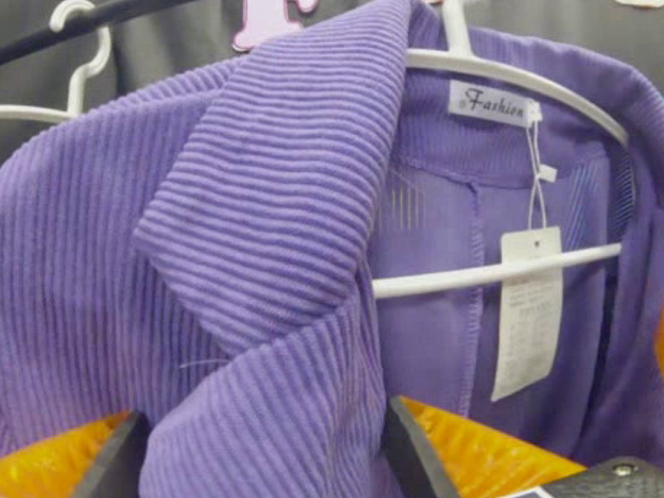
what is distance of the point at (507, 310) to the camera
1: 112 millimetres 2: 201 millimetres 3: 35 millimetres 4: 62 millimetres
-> 2
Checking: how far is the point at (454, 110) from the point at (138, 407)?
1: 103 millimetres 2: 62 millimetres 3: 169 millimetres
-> 3
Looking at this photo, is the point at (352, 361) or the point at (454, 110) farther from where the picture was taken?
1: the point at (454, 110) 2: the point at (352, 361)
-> 1
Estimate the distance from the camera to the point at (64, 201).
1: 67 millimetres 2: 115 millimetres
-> 2
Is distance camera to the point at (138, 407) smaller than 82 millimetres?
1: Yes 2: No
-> 2
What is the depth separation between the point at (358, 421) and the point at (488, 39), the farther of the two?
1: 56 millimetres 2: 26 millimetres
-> 1
